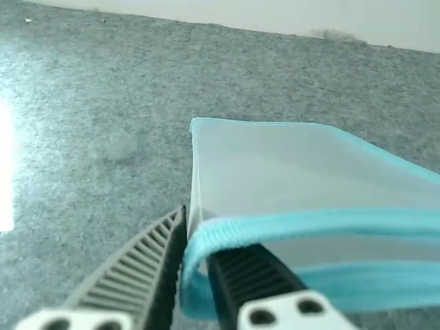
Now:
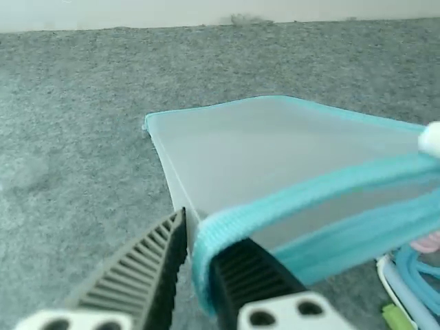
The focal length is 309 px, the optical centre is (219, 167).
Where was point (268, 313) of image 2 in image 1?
on the gripper
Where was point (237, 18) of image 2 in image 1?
[331, 33]
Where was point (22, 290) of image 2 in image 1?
[101, 253]
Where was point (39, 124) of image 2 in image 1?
[131, 104]
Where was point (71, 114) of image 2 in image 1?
[160, 100]
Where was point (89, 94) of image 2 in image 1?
[179, 84]
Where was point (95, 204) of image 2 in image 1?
[174, 189]
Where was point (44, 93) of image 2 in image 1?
[138, 75]
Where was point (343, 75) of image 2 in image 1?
[432, 111]
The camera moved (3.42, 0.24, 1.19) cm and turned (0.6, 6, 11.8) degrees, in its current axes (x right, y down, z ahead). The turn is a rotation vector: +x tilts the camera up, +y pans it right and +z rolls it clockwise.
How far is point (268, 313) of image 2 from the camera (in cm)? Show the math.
Match in image 1: it moves with the camera, so can't triangulate
Depth by eye ≈ 7.3 cm
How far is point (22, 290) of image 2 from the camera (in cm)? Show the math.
Match in image 1: (101, 253)
Lens distortion: small
With the camera's turn undone = (101, 253) rotated by (-0.6, -6, -11.8) degrees = (84, 287)
Parallax in x = 84 - 22 = 62 px
Pixels from centre = 84 - 219 = -135 px
Depth = (focal length · move right - pixels from centre · move ahead) / parallax = (309 · 3.42 - (-135) · 1.19) / 62 = (1056.78 - (-160.65)) / 62 = 1217.43 / 62 = 19.6 cm
